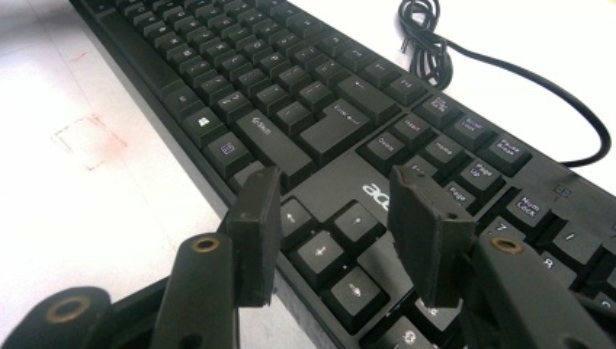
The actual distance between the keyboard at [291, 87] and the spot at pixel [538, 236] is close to 0.134 metres.
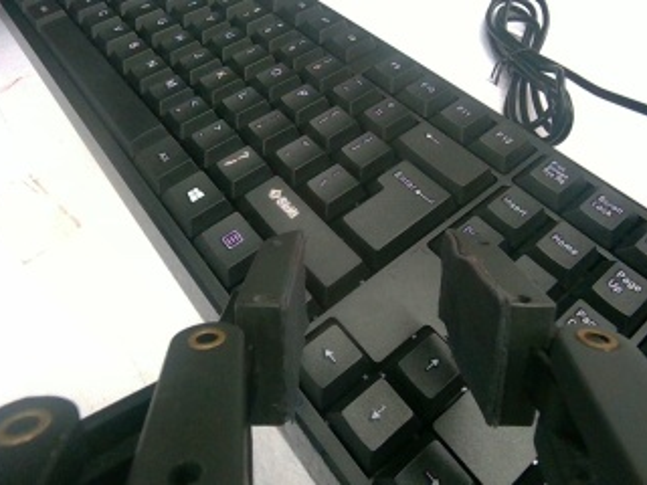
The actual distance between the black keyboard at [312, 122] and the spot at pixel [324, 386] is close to 0.098 metres.
